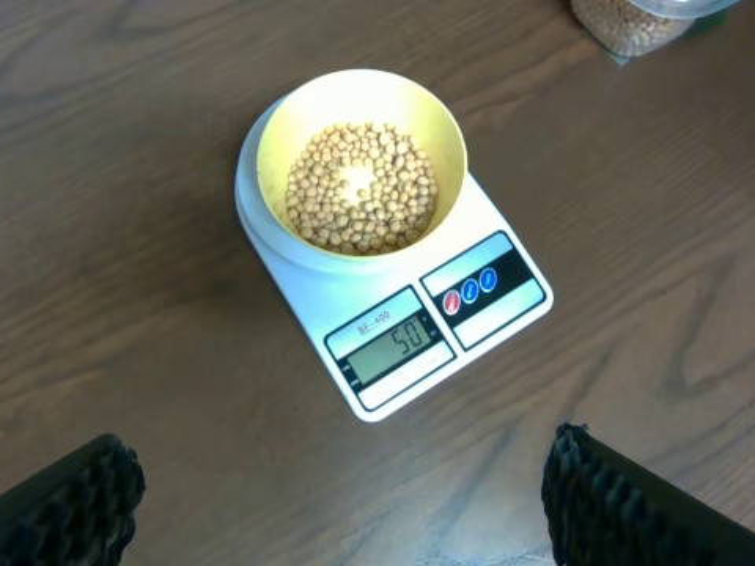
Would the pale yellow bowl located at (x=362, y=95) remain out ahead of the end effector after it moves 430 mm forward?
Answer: no
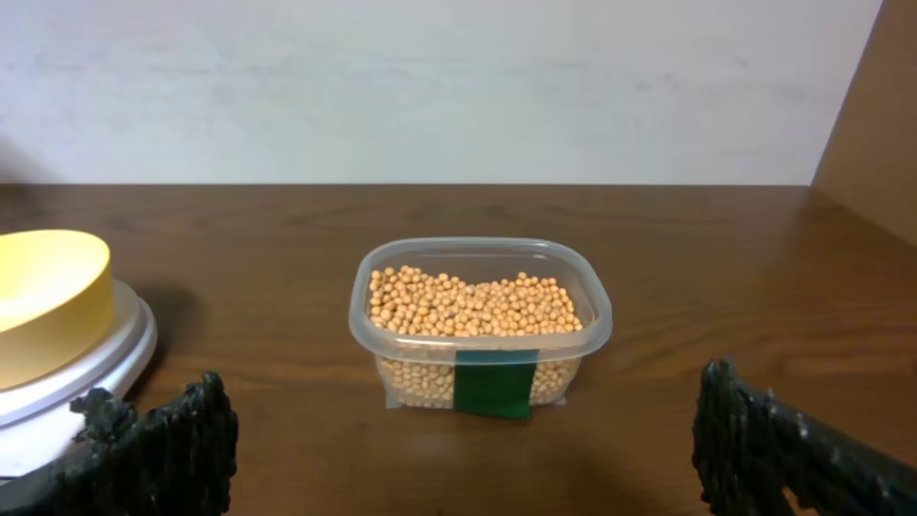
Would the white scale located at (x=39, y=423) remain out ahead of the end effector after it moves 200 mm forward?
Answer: no
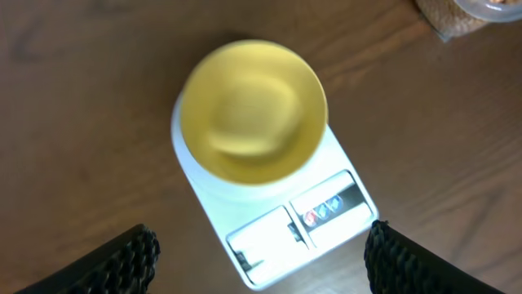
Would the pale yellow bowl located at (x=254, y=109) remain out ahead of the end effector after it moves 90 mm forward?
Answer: yes
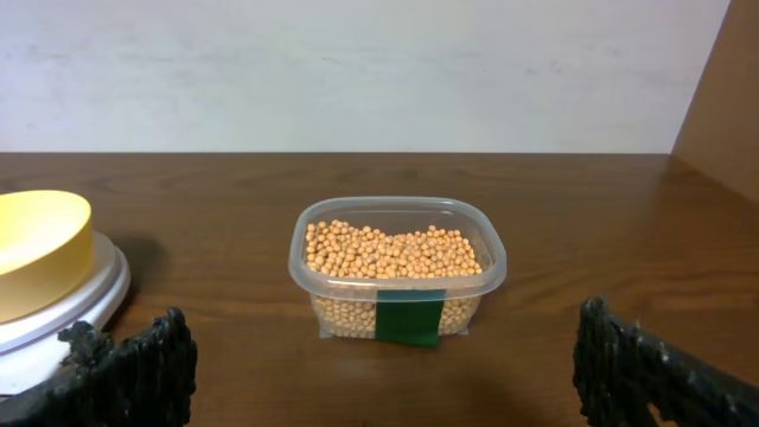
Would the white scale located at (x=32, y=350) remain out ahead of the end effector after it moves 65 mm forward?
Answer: yes
